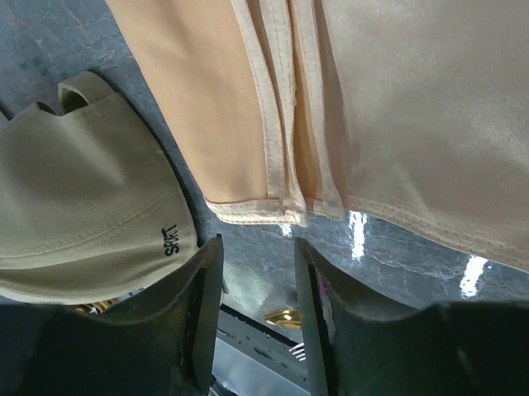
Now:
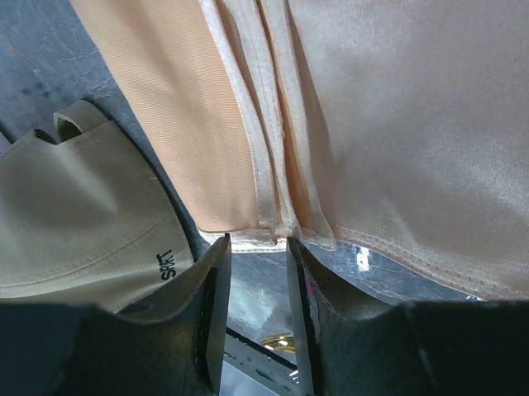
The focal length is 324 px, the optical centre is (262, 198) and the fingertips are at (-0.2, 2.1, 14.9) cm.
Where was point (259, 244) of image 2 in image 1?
[268, 214]
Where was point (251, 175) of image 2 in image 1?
[262, 144]
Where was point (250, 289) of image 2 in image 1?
[253, 266]
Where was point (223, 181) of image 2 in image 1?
[233, 151]
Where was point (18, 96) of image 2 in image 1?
[18, 70]
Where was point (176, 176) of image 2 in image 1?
[185, 146]
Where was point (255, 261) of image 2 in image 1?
[260, 235]
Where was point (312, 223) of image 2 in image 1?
[322, 193]
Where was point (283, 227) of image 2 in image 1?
[291, 199]
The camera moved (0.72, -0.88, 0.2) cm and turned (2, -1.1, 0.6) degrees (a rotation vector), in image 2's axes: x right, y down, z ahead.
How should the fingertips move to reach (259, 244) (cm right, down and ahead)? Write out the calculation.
Same point in image 1: (268, 214)
Lens distortion: small
Without the rotation = (268, 214) rotated by (-2, 1.1, -0.6) degrees = (274, 225)
Disparity in y = 225 − 244 = -19 px
Pixels from centre = 225 − 198 = 27 px
Depth = (focal length × move down − pixels from centre × move ahead) ÷ disparity = (324 × (-0.88) − 27 × 0.2) ÷ (-19) = (-285.12 − 5.4) ÷ (-19) = -290.52 ÷ (-19) = 15.3 cm
Right of the camera = (x − centre x) × depth ÷ focal length = (259 − 262) × 15.3 ÷ 324 = -0.1 cm
Down from the camera = (y − centre y) × depth ÷ focal length = (244 − 198) × 15.3 ÷ 324 = 2.2 cm
Offset = (right, down, depth) − fingertips = (-0.1, 2.2, 15.3) − (-0.2, 2.1, 14.9) = (0.1, 0.1, 0.4) cm
Between the fingers? yes
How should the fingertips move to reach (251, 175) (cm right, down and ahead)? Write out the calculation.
Same point in image 1: (262, 144)
Lens distortion: small
Without the rotation = (262, 144) rotated by (-2, 1.1, -0.6) degrees = (268, 156)
Disparity in y = 156 − 175 = -19 px
Pixels from centre = 156 − 198 = -42 px
Depth = (focal length × move down − pixels from centre × move ahead) ÷ disparity = (324 × (-0.88) − (-42) × 0.2) ÷ (-19) = (-285.12 − (-8.4)) ÷ (-19) = -276.72 ÷ (-19) = 14.6 cm
Right of the camera = (x − centre x) × depth ÷ focal length = (251 − 262) × 14.6 ÷ 324 = -0.5 cm
Down from the camera = (y − centre y) × depth ÷ focal length = (175 − 198) × 14.6 ÷ 324 = -1.0 cm
Offset = (right, down, depth) − fingertips = (-0.5, -1.0, 14.6) − (-0.2, 2.1, 14.9) = (-0.3, -3.1, -0.3) cm
Between the fingers? no
